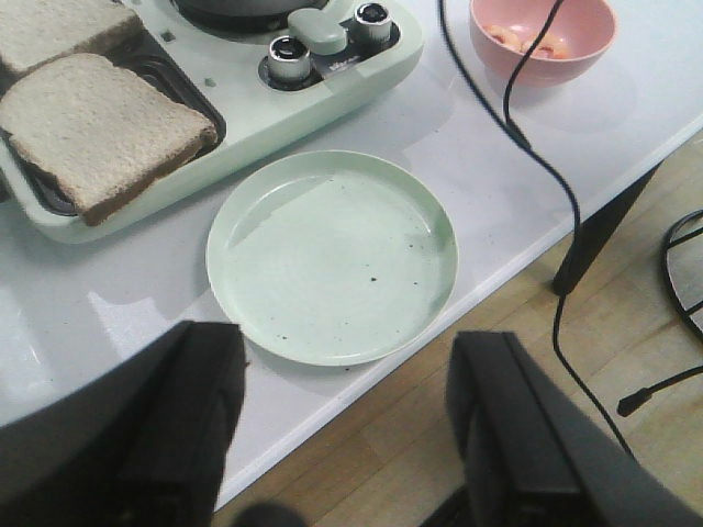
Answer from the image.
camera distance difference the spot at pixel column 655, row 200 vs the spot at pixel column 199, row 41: 1009 millimetres
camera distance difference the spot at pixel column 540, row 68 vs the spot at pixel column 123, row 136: 101 millimetres
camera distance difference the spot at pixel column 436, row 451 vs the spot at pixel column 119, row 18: 648 millimetres
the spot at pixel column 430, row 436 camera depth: 1103 millimetres
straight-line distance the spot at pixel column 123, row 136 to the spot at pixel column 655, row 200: 1463 millimetres
